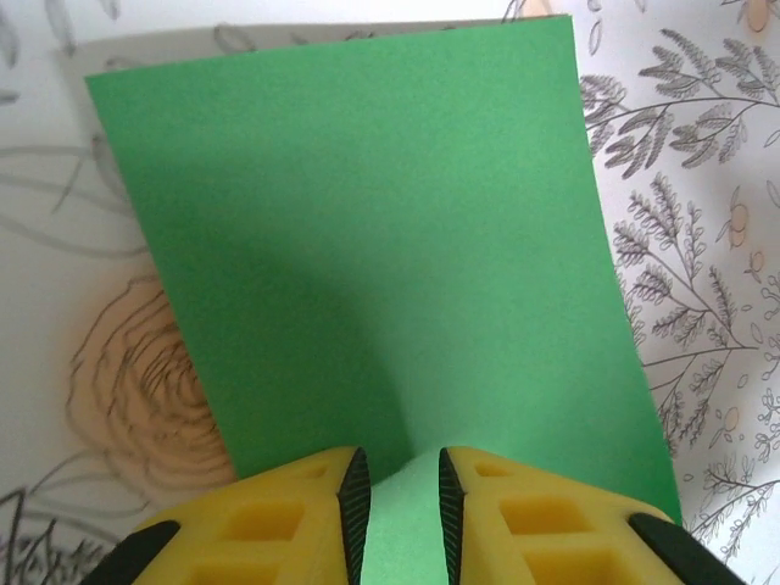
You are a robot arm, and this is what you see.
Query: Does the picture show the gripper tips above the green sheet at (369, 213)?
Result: No
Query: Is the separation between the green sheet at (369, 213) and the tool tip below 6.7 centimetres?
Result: Yes
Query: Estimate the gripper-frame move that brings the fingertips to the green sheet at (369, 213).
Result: Left: 0.6 centimetres / up: 4.7 centimetres / forward: 1.3 centimetres
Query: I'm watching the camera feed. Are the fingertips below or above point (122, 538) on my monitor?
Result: Above
